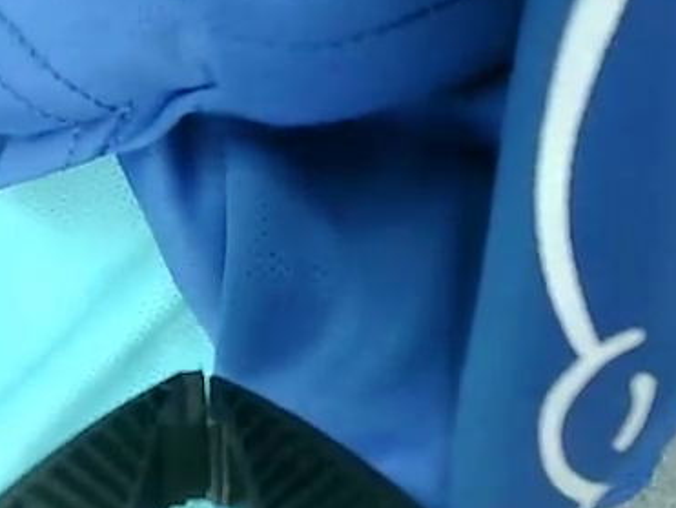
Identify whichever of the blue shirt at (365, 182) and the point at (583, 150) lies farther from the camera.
The blue shirt at (365, 182) lies farther out.
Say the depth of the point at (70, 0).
Looks like 11.6 cm.
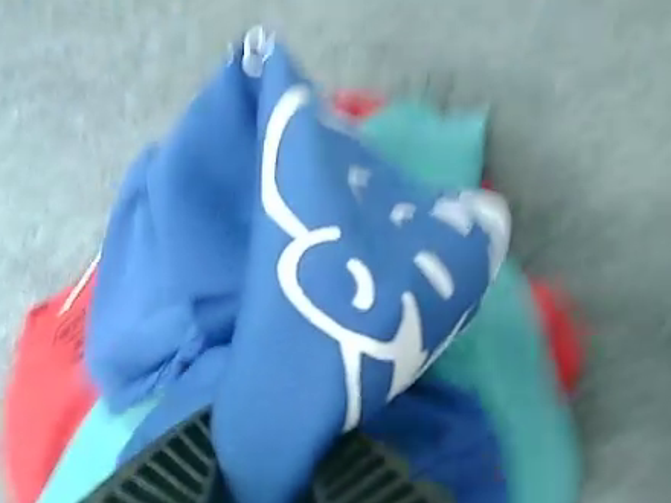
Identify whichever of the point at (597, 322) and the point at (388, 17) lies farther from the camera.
The point at (388, 17) lies farther out.
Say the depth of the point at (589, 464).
Looks like 25.9 cm.
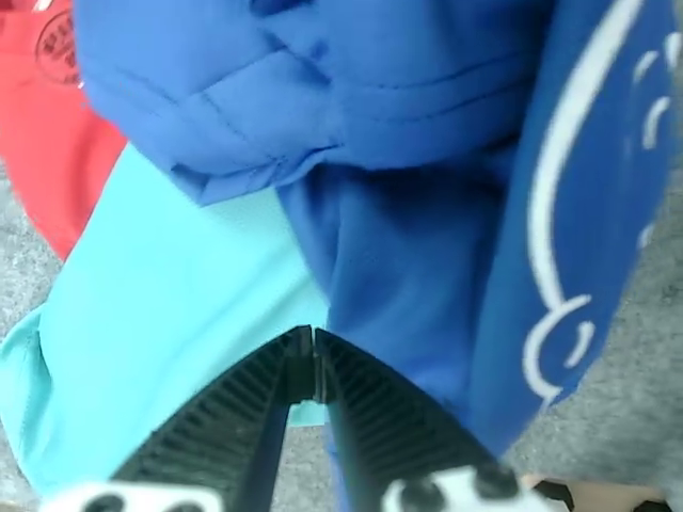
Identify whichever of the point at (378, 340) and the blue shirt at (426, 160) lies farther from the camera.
The point at (378, 340) lies farther out.
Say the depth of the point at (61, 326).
Looks like 19.6 cm.
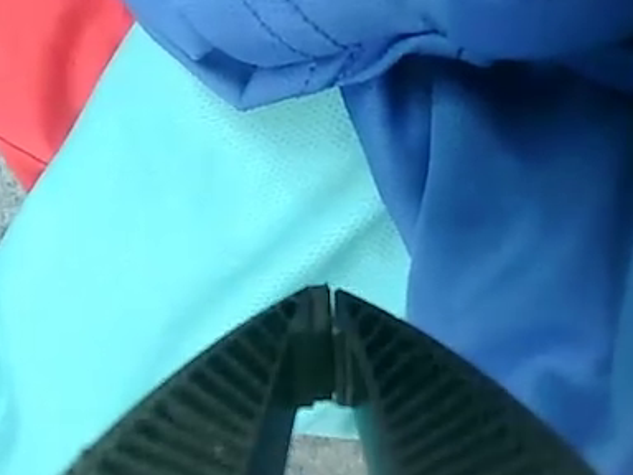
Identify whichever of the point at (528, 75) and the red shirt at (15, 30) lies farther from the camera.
The red shirt at (15, 30) lies farther out.
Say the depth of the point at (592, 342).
Looks like 13.6 cm.
